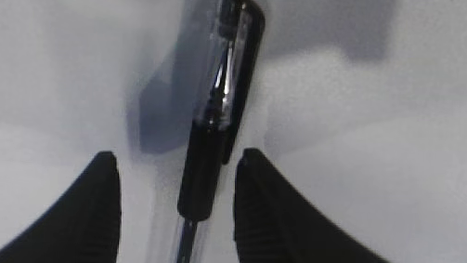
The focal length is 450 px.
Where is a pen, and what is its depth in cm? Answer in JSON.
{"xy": [238, 25], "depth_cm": 11.1}
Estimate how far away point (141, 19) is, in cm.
12.0
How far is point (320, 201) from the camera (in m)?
0.139
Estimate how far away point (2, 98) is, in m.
0.131
